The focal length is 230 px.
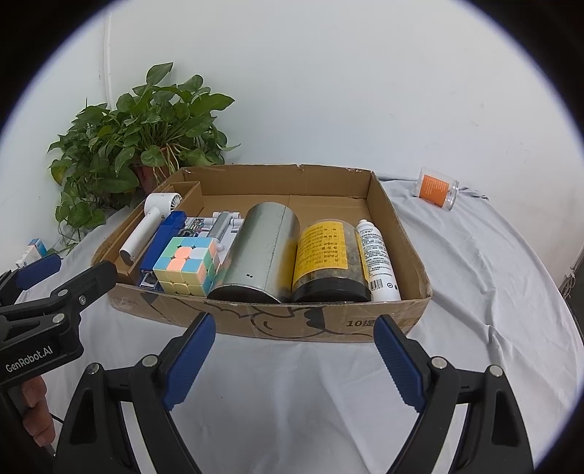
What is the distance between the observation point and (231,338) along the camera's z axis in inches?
8.04

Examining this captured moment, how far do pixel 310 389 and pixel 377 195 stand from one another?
299 millimetres

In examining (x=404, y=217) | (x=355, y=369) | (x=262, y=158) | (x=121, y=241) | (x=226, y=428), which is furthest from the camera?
(x=262, y=158)

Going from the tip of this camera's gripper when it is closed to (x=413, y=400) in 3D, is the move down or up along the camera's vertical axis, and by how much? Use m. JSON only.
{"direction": "down", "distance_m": 0.020}

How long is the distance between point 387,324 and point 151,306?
0.212 m

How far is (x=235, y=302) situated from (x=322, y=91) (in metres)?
0.484

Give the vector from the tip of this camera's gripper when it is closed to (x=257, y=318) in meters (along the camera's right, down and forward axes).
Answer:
(-0.029, 0.025, 0.047)

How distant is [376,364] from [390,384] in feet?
0.085

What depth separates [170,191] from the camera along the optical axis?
36.7cm

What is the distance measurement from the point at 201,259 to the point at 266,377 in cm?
12.0

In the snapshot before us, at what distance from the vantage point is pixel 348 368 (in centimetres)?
18.1

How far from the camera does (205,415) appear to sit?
141 mm

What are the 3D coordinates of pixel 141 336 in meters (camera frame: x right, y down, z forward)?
(-0.168, 0.103, 0.193)

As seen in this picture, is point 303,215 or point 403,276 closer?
point 403,276

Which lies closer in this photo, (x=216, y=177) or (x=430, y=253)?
(x=430, y=253)

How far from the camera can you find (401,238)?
0.230 meters

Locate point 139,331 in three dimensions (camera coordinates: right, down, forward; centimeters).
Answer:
(-17.3, 9.9, 19.8)

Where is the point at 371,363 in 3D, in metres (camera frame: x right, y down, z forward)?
(0.077, 0.114, 0.183)

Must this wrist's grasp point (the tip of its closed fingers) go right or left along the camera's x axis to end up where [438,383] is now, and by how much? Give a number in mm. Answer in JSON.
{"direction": "right", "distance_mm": 49}

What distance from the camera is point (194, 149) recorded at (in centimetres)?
43.2

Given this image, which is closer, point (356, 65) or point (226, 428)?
point (226, 428)

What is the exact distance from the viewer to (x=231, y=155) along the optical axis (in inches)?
21.23

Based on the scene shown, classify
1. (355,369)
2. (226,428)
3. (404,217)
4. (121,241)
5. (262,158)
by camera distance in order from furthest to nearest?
(262,158) → (404,217) → (121,241) → (355,369) → (226,428)

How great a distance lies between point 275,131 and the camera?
0.494 metres

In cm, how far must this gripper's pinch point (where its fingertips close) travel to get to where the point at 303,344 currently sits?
9.4

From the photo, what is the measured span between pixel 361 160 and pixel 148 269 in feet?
1.685

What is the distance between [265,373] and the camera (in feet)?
0.583
